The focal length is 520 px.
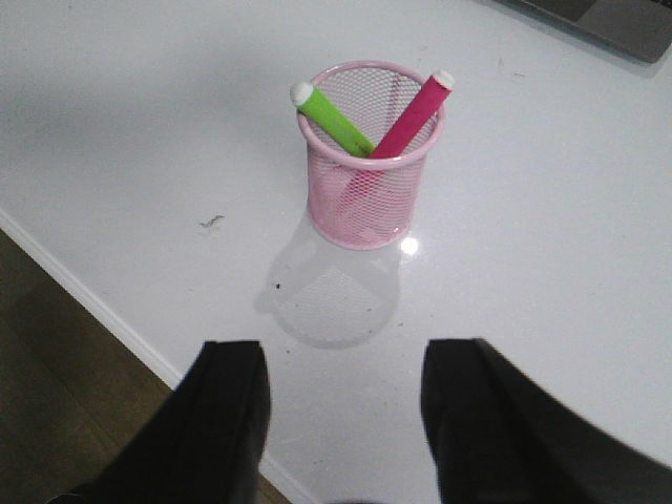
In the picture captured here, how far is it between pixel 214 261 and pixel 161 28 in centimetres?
27.5

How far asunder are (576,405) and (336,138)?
0.223 meters

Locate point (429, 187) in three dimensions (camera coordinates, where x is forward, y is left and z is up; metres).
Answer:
(0.411, -0.077, 0.042)

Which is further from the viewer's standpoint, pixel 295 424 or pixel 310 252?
pixel 310 252

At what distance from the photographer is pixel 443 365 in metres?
0.104

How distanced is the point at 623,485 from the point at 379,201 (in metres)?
0.266

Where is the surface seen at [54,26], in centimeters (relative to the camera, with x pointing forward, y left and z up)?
(50.9, 27.2, 20.8)

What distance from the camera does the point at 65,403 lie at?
41.60 inches

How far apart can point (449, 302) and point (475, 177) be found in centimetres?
11.6

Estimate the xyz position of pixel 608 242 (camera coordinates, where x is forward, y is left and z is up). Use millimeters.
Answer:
(386, -204, -2)

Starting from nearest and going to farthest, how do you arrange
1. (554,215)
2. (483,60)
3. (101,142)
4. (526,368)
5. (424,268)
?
(526,368), (424,268), (554,215), (101,142), (483,60)

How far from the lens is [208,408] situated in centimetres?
9.2

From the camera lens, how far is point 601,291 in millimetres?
364

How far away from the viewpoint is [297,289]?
0.360 m

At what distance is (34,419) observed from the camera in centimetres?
104.0

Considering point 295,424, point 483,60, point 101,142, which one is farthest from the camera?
point 483,60

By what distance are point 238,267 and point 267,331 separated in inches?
2.13

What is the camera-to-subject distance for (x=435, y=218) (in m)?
0.395

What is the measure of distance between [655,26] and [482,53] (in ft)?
0.586

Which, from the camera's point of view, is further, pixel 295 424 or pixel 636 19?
pixel 636 19

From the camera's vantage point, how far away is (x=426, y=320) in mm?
349

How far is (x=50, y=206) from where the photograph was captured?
0.394 metres

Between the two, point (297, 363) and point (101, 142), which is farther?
point (101, 142)
